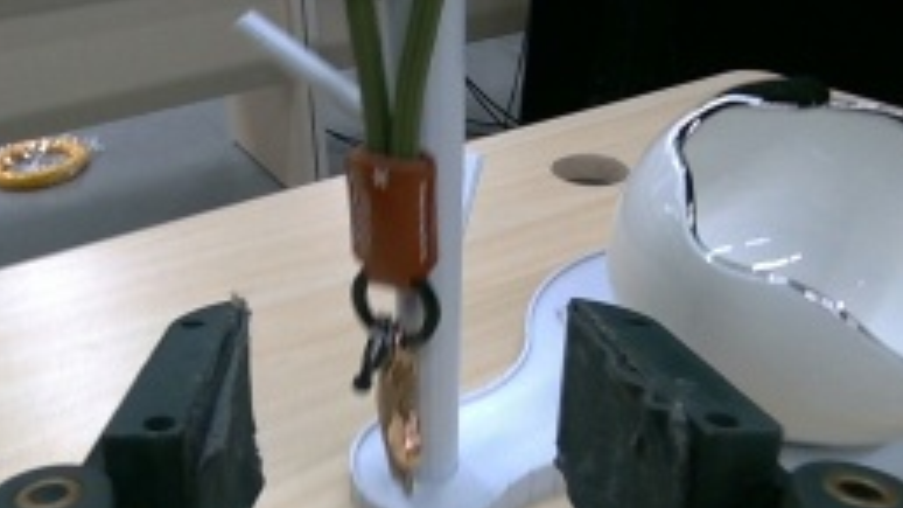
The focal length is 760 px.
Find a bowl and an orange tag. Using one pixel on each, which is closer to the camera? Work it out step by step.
Bowl: at (838, 257), depth ≈ 29.8 cm
Orange tag: at (393, 190), depth ≈ 17.6 cm
Compare the depths: 17.6 < 29.8
Closer to the camera: orange tag
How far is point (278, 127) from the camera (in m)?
1.821
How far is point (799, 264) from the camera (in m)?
0.302
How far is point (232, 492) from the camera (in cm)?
8.7
